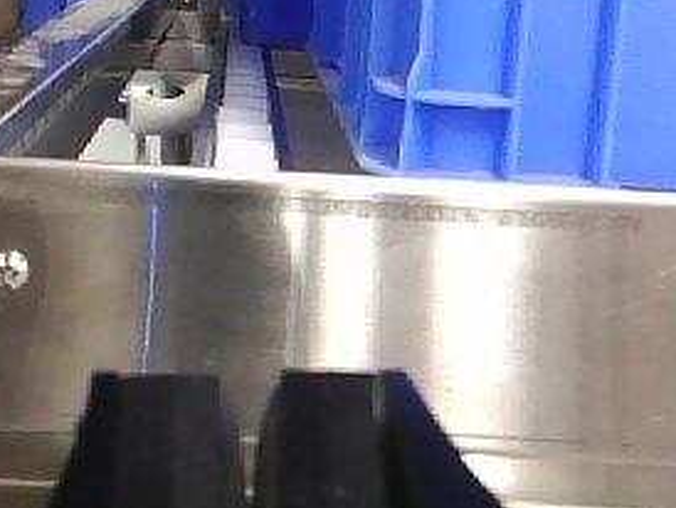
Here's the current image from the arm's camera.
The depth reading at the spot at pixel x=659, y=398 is thirty centimetres.
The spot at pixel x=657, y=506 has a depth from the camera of thirty centimetres.
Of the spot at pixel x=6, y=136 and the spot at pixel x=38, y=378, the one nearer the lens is the spot at pixel x=38, y=378.
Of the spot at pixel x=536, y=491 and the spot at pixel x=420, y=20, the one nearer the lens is the spot at pixel x=536, y=491.
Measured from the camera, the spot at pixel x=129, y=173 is twenty-eight centimetres away.
